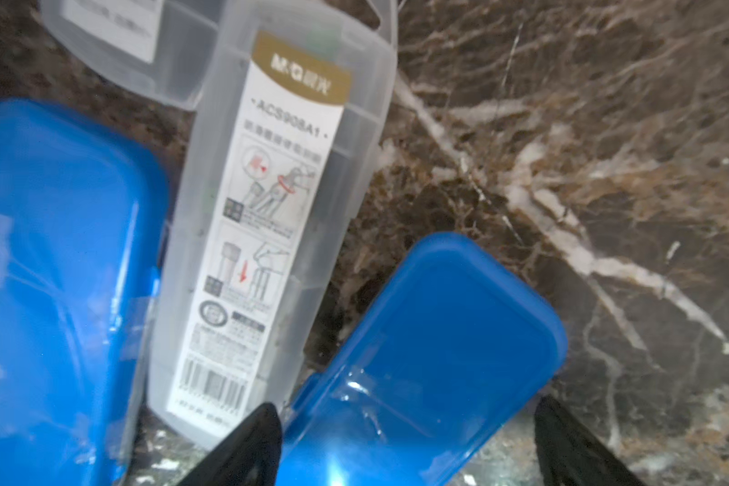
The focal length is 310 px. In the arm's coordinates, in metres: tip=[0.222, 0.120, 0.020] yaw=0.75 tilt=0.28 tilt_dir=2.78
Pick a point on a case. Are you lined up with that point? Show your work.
Case: at (78, 186)
Spot straight below the gripper: (408, 416)
Error right in the picture ≈ -0.094 m
Error up in the picture ≈ 0.065 m
Picture right, in the arm's axes = (cos(yaw), sin(yaw)) = (cos(0.75), sin(0.75)) = (0.732, 0.682)
Picture up, in the arm's axes = (-sin(yaw), cos(yaw)) = (-0.682, 0.732)
Move = error right × picture right + error up × picture up = -0.094 × (0.732, 0.682) + 0.065 × (-0.682, 0.732) = (-0.113, -0.017) m
Target = tip + move = (0.222, 0.120) + (-0.113, -0.017) = (0.109, 0.103) m
Length of the move = √((-0.113)² + (-0.017)²) = 0.114 m
Lined up (within 0.02 m)? 0.114 ≥ 0.02, so no
